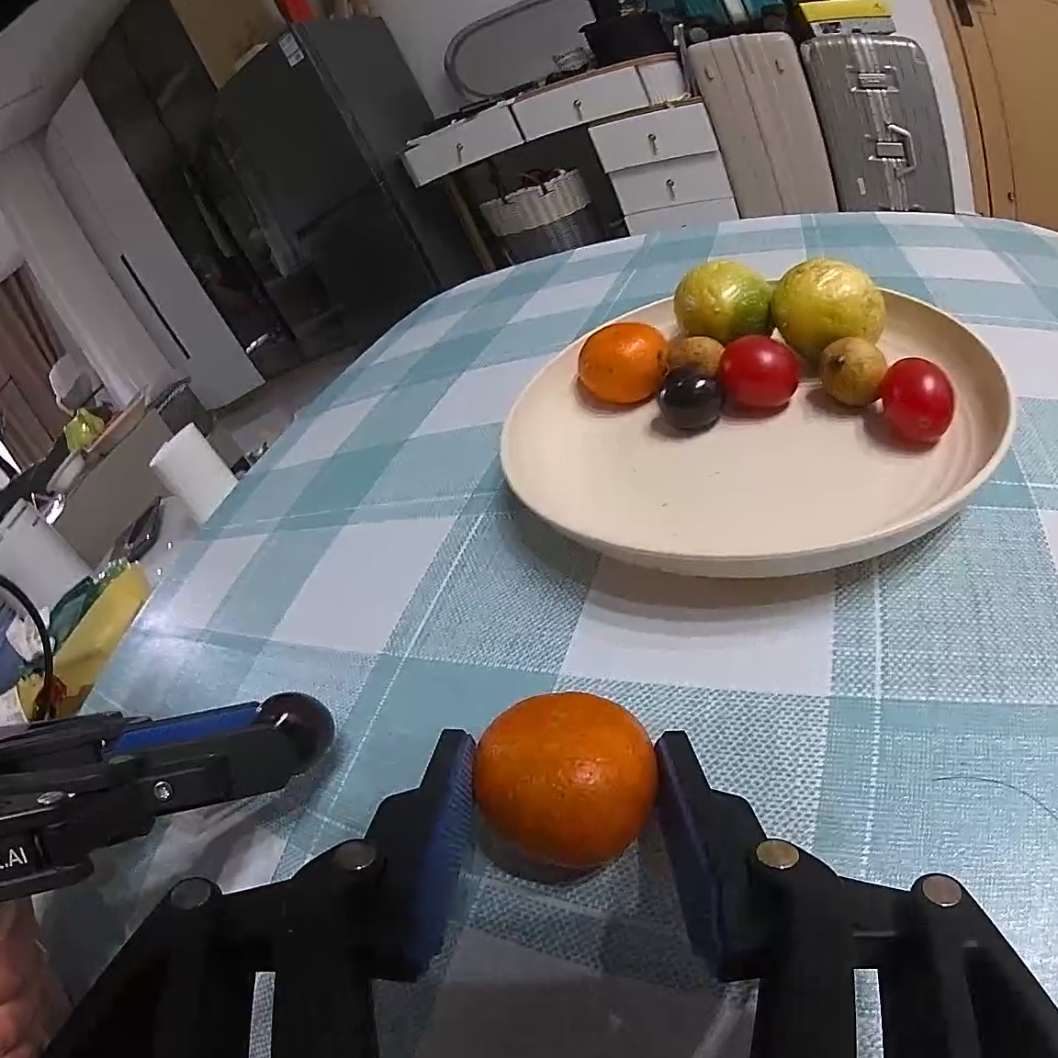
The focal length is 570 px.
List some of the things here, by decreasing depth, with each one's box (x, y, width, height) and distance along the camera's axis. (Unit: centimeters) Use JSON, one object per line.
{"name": "wicker basket", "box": [479, 171, 123, 92], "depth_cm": 142.5}
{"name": "white drawer cabinet", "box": [625, 197, 113, 39], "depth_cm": 129.9}
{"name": "white drawer cabinet", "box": [612, 154, 120, 61], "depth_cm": 121.8}
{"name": "white drawer cabinet", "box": [403, 104, 120, 82], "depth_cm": 121.3}
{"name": "yellow-green passion fruit", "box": [673, 259, 98, 85], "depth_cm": 20.2}
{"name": "dark round fruit", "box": [658, 366, 66, 67], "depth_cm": 19.7}
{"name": "red cherry tomato", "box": [716, 335, 86, 75], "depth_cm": 18.9}
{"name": "yellow-green passion fruit", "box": [771, 258, 114, 104], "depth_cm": 17.9}
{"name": "beige plate", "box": [501, 290, 515, 287], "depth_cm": 17.1}
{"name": "red cherry tomato", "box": [880, 357, 75, 86], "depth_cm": 15.0}

